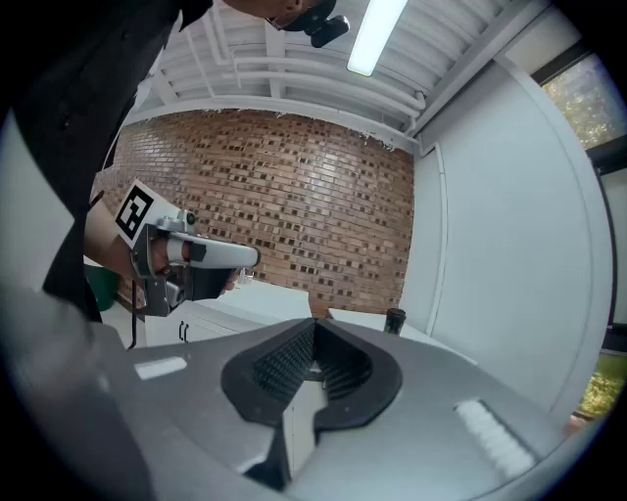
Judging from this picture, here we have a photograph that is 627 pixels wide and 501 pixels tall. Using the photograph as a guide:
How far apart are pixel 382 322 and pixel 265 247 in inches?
40.85

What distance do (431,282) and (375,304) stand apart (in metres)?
0.485

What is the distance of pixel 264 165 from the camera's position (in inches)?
45.35

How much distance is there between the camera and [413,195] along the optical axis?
4.281 ft

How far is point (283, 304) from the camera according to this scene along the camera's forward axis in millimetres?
796

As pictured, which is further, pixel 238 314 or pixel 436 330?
pixel 436 330

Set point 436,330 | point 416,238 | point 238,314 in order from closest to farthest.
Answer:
1. point 238,314
2. point 436,330
3. point 416,238

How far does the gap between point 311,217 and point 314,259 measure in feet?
1.096

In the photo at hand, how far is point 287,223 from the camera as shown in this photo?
1.137 metres

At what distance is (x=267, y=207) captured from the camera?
3.704 feet

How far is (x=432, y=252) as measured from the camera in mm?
965

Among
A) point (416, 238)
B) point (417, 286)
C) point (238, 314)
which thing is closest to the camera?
point (238, 314)

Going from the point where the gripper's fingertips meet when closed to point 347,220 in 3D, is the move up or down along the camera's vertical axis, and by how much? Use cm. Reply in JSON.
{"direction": "up", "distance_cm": 26.7}

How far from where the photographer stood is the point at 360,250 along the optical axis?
1.185 metres

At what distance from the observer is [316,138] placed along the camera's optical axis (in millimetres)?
1229

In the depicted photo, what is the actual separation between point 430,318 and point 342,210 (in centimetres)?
104.2

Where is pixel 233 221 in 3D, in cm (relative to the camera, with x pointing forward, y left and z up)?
(109.0, 66.5, 20.1)

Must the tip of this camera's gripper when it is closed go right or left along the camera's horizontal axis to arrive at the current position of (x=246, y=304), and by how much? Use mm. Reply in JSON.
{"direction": "left", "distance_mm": 337}

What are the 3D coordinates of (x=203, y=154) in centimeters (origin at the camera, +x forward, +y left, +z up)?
(109.7, 110.5, 90.4)

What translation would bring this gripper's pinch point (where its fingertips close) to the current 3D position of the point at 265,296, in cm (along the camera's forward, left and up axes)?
(75.7, 31.1, -25.3)

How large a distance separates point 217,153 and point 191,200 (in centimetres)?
50.9

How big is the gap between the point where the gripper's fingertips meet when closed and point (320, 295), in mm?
1069

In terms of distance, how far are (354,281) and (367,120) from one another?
1.547m

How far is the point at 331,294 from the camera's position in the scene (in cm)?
113.4

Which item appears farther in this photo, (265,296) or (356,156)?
(356,156)

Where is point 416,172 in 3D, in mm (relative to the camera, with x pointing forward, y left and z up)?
(1296, -1058, 782)

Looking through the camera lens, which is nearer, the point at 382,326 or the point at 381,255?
the point at 382,326
